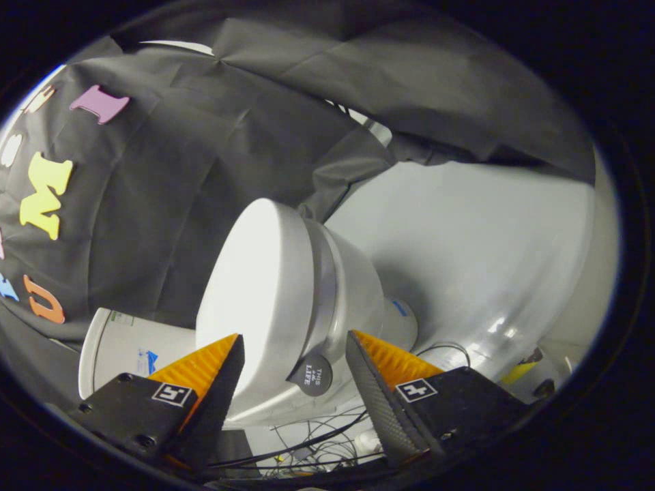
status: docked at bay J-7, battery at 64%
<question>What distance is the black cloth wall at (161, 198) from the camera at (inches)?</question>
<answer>It's about 28.4 inches away.</answer>
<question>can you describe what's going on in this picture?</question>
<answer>a gripper with two black and orange fingers is reaching toward a white rounded object with a lid-like top. behind it there's dark cloth with colorful letters on it, plus a large pale smooth surface on the right. some cables are visible near the bottom.</answer>
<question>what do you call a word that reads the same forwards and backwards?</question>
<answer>a palindrome</answer>
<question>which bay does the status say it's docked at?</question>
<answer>it's docked at bay J-7.</answer>
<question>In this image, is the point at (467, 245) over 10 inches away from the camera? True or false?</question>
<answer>true</answer>
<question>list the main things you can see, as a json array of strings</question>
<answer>["gripper fingers", "white rounded object with a lid-like top", "white cylinder", "black cloth", "colorful letters", "round gray tag", "cables", "pale smooth surface"]</answer>
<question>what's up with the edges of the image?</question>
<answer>they're dark, with a rounded fisheye look</answer>
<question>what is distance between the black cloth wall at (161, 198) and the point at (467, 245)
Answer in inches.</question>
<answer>Looks like 43.2 inches.</answer>
